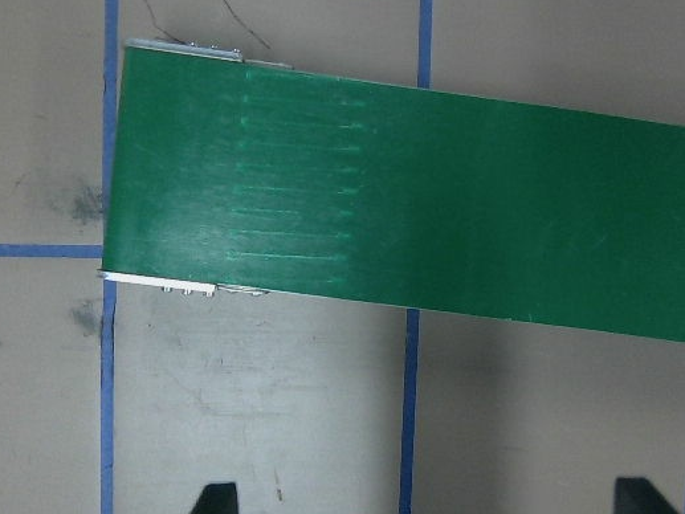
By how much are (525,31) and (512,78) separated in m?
0.04

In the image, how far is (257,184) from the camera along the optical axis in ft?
1.38

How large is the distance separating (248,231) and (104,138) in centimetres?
15.7

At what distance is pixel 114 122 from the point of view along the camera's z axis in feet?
1.60

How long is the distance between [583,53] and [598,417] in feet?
0.97

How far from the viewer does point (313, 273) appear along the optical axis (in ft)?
1.38

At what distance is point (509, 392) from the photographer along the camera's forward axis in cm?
49.1

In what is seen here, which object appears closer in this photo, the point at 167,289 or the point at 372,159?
the point at 372,159

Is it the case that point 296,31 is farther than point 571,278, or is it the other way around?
point 296,31

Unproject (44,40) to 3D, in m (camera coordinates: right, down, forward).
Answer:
(-0.228, -0.166, 0.486)

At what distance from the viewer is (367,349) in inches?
19.36

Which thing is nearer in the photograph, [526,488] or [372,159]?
[372,159]

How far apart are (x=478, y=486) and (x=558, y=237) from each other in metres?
0.22

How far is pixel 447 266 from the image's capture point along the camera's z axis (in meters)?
0.42

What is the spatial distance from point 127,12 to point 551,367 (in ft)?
1.43

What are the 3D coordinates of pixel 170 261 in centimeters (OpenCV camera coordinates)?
(-11.6, 0.3, 42.2)

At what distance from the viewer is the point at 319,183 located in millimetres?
421

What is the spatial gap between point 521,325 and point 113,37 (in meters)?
0.39

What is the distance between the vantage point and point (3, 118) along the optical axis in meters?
0.49

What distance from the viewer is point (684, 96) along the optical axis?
48.0 centimetres

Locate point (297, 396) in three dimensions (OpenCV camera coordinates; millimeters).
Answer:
(-36, 113, 494)
